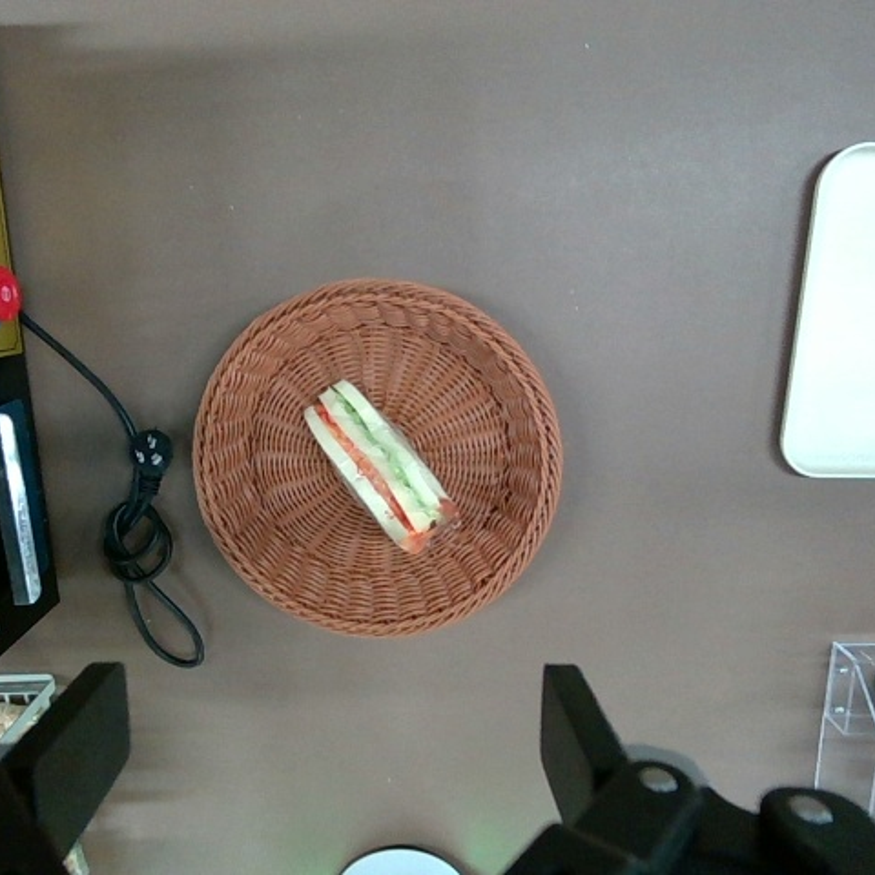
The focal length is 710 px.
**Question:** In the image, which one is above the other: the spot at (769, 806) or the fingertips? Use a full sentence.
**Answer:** In the image, the fingertips are above the spot at (769, 806).

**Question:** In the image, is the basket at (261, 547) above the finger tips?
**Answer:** Yes.

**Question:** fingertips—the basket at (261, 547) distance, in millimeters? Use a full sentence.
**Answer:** From the end effector fingertips to the basket at (261, 547) it is 449 mm.

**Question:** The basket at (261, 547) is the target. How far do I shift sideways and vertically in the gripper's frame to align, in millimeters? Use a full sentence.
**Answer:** The sideways and vertical offset from the gripper's axis to the basket at (261, 547) is 97 mm to the left and 105 mm down.

